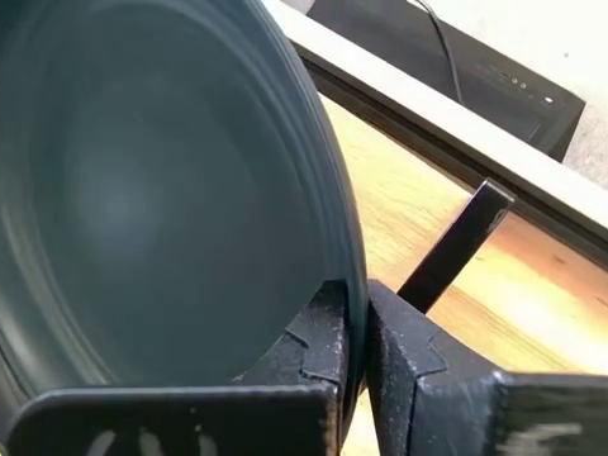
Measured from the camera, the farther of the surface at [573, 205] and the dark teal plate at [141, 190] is the surface at [573, 205].
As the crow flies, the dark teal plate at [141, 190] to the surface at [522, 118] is 61.7 cm.
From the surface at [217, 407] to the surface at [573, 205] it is 28.6 cm.
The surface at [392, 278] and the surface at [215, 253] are 7.2 cm apart.
